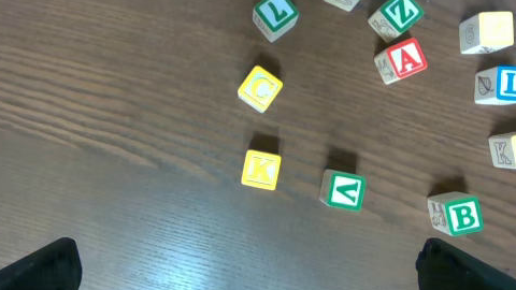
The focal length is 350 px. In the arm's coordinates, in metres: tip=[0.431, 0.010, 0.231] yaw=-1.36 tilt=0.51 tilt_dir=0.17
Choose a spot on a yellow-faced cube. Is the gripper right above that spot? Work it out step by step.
Yellow-faced cube: at (262, 162)
Spot straight below the gripper: (238, 184)
Offset right in the picture ≈ 0.021 m
Offset up in the picture ≈ 0.021 m
Picture right, in the arm's axes = (cos(yaw), sin(yaw)) = (cos(-1.36), sin(-1.36)) = (0.209, -0.978)
Picture up, in the arm's axes = (-sin(yaw), cos(yaw)) = (0.978, 0.209)
Move = offset right * picture right + offset up * picture up = 0.021 * (0.209, -0.978) + 0.021 * (0.978, 0.209) = (0.025, -0.016) m
New position = tip + move = (0.431, 0.010) + (0.025, -0.016) = (0.456, -0.006) m
Length of the move = sqrt(0.025^2 + (-0.016)^2) = 0.030 m
Lined up (within 0.02 m)? 0.030 >= 0.02, so no
